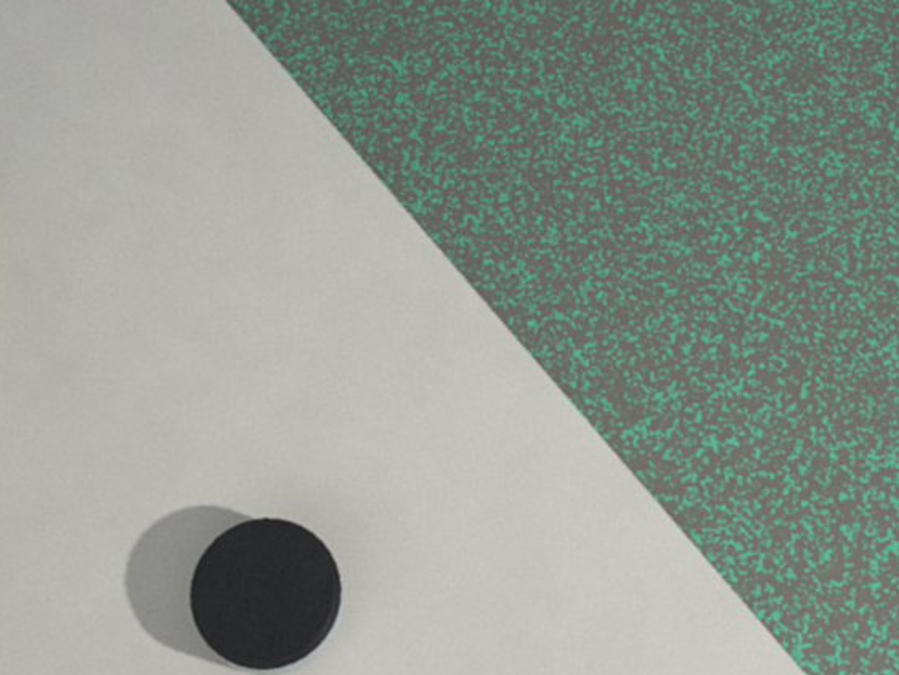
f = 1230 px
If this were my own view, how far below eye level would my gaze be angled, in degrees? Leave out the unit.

68

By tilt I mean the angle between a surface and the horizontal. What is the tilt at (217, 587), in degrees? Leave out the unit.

0

